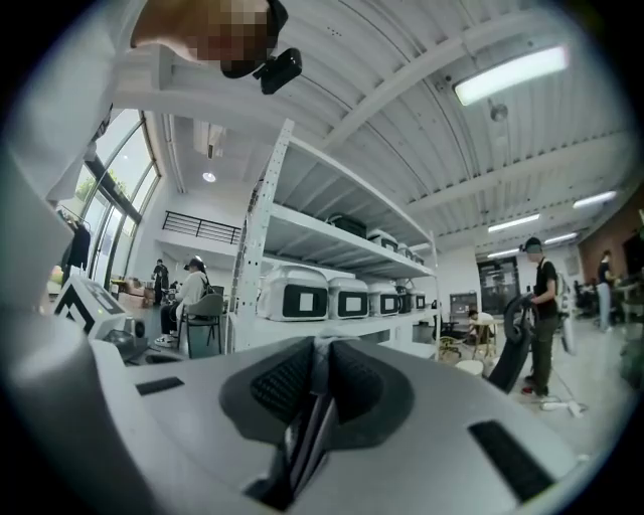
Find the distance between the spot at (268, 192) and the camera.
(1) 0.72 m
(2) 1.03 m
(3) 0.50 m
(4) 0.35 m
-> (3)
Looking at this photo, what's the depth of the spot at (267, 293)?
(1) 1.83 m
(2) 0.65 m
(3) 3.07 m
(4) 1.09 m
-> (2)
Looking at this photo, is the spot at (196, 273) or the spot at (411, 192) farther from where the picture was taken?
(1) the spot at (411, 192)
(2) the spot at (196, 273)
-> (1)
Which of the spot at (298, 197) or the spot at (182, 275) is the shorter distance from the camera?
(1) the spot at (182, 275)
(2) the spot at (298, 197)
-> (2)
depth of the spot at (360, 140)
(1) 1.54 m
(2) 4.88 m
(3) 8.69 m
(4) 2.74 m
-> (1)
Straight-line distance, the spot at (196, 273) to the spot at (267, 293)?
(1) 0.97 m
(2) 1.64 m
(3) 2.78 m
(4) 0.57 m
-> (2)
